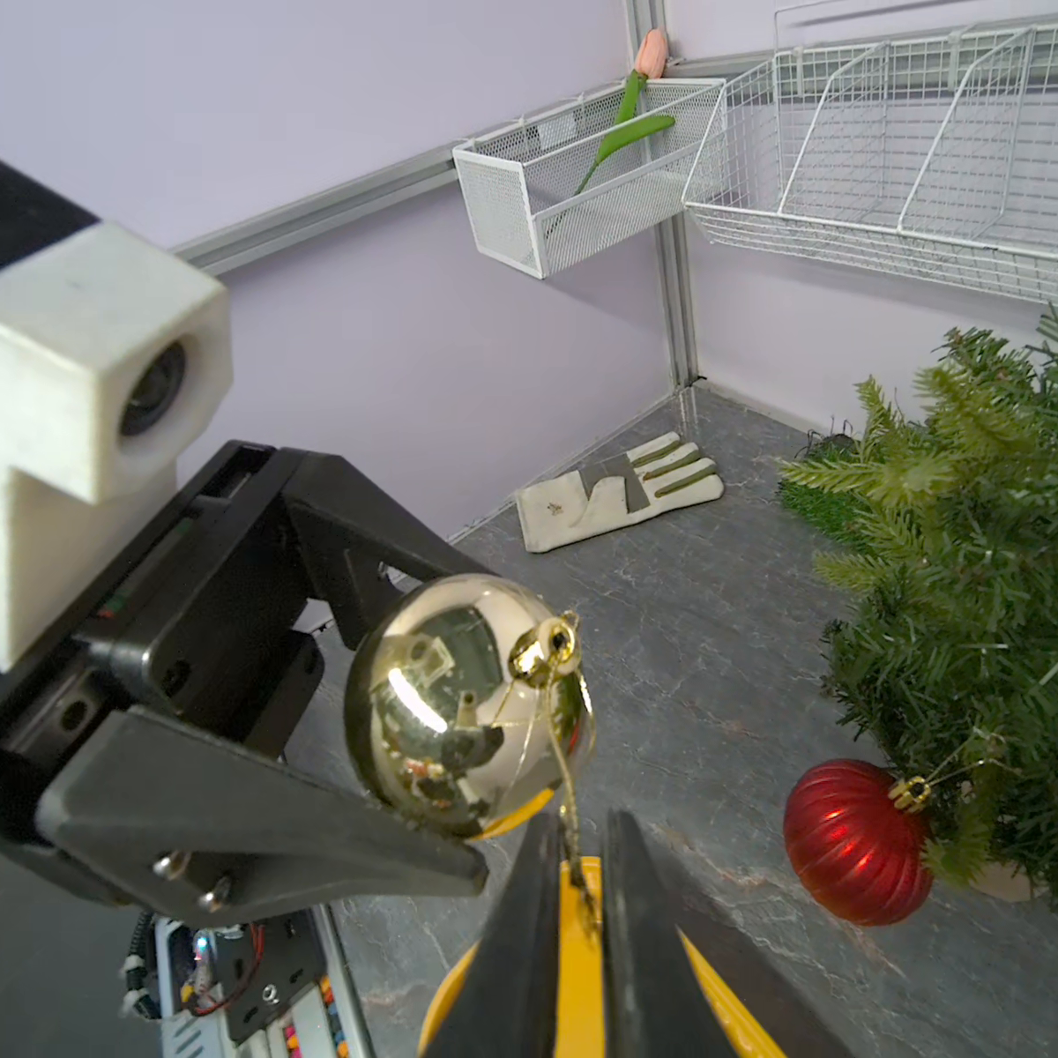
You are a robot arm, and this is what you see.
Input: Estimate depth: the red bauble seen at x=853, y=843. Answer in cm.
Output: 22.8 cm
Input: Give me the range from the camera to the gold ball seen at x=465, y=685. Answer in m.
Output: 0.128 m
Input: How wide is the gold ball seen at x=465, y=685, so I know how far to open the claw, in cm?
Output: 5.4 cm
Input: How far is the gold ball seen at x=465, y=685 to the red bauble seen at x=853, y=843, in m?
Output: 0.185 m
